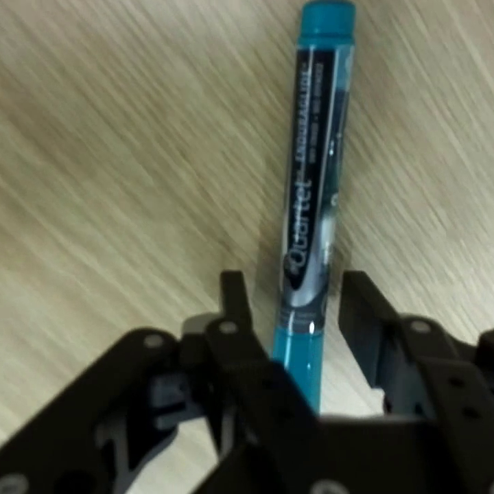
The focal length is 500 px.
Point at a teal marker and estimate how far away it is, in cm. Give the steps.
Position in the image: (317, 179)
Endpoints: (287, 201), (337, 206)
Span in pixels = √((337 − 287)² + (206 − 201)²) = 50 px
True span ≈ 1.5 cm
Distance from the camera = focal length × true span ÷ span in pixels = 500 × 1.5 ÷ 50 = 15.0 cm
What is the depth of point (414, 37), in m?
0.140
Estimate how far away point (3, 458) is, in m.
0.084
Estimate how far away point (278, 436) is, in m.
0.081
